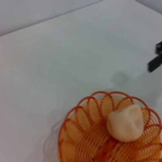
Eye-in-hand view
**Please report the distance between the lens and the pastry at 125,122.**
11.4 inches

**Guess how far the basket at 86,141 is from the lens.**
11.5 inches

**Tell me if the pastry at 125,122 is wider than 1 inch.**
Yep

